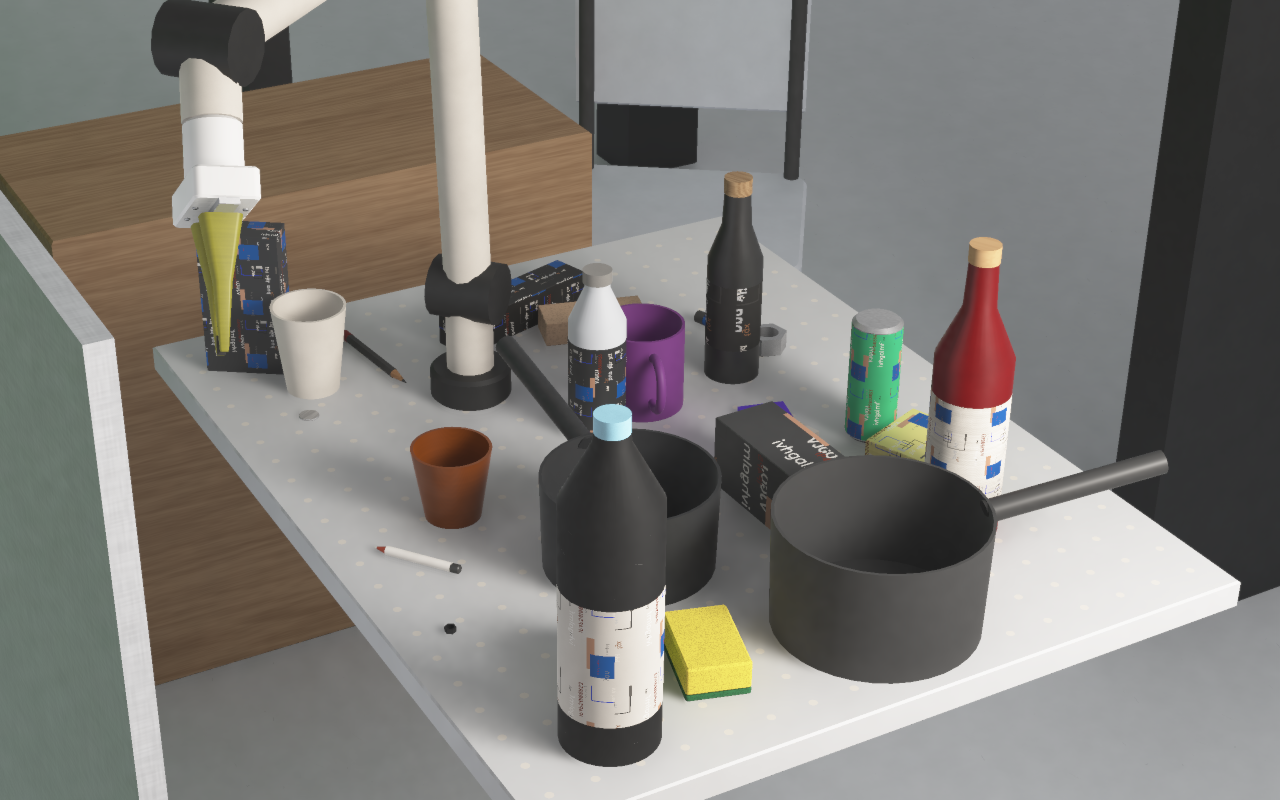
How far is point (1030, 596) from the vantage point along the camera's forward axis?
2.052 metres

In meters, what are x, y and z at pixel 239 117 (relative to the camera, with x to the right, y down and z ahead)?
(-0.332, -0.234, 1.834)

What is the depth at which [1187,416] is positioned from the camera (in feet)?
11.240

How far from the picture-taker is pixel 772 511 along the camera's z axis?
195.9 centimetres

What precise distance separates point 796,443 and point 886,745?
133.4 centimetres

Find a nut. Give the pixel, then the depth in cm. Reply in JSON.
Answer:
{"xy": [772, 340], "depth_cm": 244.6}

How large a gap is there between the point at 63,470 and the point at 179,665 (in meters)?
2.041

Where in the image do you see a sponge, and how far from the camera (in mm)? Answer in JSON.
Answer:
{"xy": [707, 653], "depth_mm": 1909}

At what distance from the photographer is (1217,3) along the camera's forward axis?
10.180 feet

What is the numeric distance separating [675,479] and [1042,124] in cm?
362.5

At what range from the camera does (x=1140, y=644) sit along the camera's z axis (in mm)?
3601

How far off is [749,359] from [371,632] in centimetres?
58.4

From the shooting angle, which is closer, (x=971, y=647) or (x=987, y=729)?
(x=971, y=647)

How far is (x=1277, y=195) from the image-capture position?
10.843ft

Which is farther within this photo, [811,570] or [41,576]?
[811,570]

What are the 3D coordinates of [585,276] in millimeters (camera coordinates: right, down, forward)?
(-54, -123, 2207)

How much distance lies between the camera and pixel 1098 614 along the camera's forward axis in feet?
6.652

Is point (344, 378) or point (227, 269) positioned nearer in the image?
point (227, 269)

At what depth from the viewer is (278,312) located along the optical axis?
235.0cm
